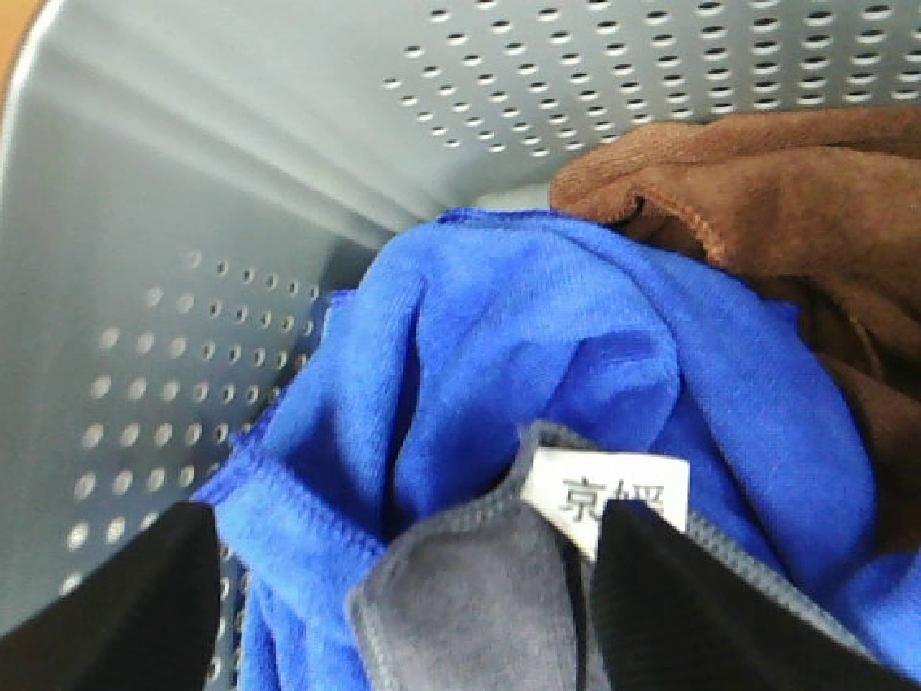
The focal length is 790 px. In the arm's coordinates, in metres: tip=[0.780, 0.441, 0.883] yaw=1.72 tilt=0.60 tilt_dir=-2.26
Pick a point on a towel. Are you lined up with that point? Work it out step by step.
Towel: pixel (472, 642)
Where the gripper would land if it went straight down: (479, 525)
Error right in the picture ≈ -0.005 m
Error up in the picture ≈ -0.026 m
Picture right, in the arm's axes = (cos(yaw), sin(yaw)) = (cos(1.72), sin(1.72)) = (-0.149, 0.989)
Picture up, in the arm's axes = (-sin(yaw), cos(yaw)) = (-0.989, -0.149)
Move = error right × picture right + error up × picture up = -0.005 × (-0.149, 0.989) + (-0.026) × (-0.989, -0.149) = (0.026, -0.001) m
Target = tip + move = (0.780, 0.441) + (0.026, -0.001) = (0.806, 0.440) m
Length of the move = √(0.026² + (-0.001)²) = 0.026 m
Lined up (within 0.02 m)? 0.026 ≥ 0.02, so no
